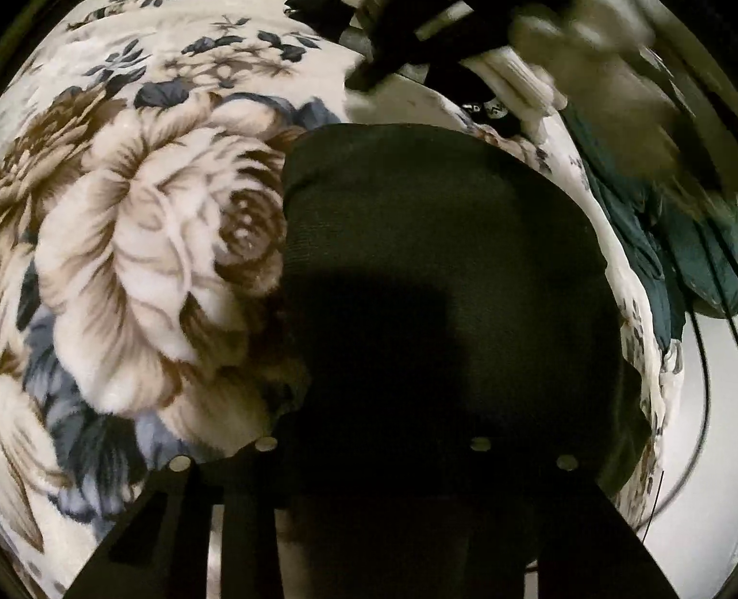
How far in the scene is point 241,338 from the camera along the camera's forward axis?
0.391ft

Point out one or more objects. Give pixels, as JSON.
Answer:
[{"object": "black garment", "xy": [431, 234]}]

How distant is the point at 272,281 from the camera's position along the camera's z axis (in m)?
0.132

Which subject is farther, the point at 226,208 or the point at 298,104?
the point at 298,104

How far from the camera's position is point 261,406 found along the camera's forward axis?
11.5cm

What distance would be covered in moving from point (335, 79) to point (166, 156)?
0.152 m

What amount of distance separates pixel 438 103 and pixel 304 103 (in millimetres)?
149

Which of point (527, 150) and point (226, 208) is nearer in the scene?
point (226, 208)

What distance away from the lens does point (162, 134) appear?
4.85 inches

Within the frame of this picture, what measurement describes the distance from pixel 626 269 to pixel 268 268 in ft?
1.587

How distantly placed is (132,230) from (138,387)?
7.3 centimetres

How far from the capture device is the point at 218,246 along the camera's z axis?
0.125 meters

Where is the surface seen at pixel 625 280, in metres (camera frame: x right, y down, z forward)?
(0.368, -0.032, 0.309)

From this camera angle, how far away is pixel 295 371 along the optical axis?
0.410 ft

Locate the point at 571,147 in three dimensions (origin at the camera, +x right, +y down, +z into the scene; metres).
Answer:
(0.352, -0.271, 0.380)

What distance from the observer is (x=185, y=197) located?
12.2 cm

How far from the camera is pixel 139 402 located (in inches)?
3.54

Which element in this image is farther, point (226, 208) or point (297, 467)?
point (226, 208)
